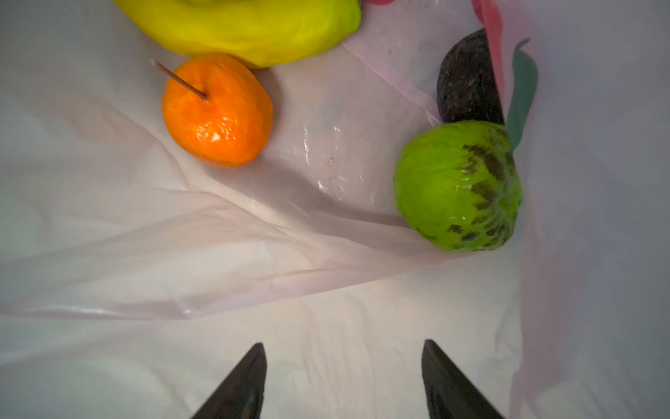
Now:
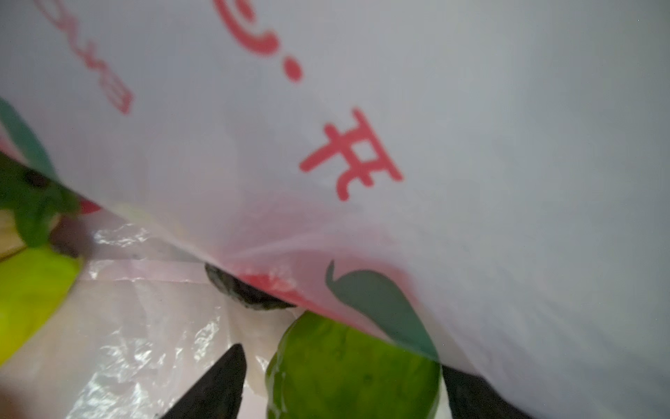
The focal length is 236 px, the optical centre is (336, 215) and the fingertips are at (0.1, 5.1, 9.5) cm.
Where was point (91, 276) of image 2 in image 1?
[348, 47]
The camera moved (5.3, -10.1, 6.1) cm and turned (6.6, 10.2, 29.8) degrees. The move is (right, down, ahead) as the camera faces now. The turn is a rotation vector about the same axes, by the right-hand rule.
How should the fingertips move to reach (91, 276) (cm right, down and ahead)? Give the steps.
Match in image 1: (348, 47)
Lens distortion: small, but non-square pixels can throw off triangulation
Depth by eye ≈ 11.7 cm
Right of the camera ≈ -12.2 cm
Down from the camera ≈ 2.8 cm
Offset = (right, down, depth) − fingertips = (-12.2, 2.8, 11.7) − (0.1, 5.1, 9.5) = (-12.3, -2.3, 2.2) cm
If I closed now, would that point be between the fingertips? no
